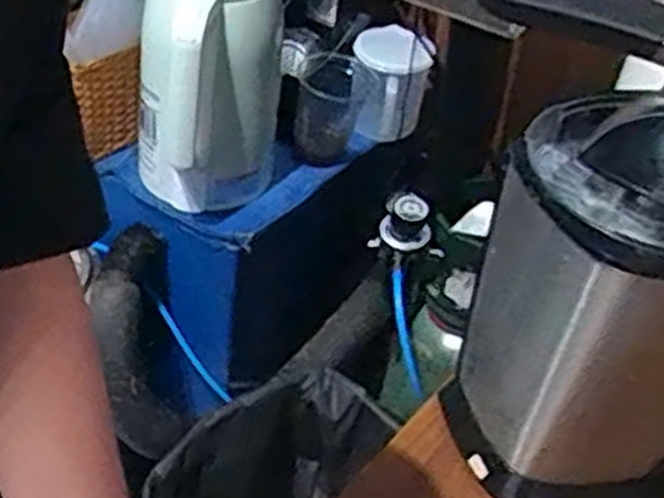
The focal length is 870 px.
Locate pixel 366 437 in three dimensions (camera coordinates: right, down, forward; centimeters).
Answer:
(3.6, 23.9, 112.5)

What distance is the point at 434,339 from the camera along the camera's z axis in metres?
1.053

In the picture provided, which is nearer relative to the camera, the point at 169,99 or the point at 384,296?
the point at 169,99

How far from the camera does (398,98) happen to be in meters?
1.083

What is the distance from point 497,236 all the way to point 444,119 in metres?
0.587

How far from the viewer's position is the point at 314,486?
119.0cm

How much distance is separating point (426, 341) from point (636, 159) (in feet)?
1.905

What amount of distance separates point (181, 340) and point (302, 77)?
14.05 inches

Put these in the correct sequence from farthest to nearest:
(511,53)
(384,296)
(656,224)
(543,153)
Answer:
(384,296)
(511,53)
(543,153)
(656,224)

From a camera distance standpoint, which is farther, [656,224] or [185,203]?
[185,203]

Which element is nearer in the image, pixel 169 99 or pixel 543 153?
pixel 543 153

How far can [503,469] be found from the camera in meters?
0.582

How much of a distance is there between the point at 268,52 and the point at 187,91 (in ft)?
0.451

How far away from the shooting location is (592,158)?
516 mm

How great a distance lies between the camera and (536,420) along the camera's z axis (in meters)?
0.546

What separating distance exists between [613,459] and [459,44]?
0.589 meters

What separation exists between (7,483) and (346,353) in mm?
840

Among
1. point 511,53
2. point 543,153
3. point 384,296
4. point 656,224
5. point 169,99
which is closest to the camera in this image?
point 656,224

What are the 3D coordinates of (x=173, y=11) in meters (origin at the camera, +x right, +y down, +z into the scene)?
(-0.160, -0.235, 0.849)

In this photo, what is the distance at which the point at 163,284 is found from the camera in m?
1.053

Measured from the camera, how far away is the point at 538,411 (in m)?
0.541

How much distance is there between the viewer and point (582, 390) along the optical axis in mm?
519

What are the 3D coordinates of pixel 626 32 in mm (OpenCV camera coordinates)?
(138, -105, 466)
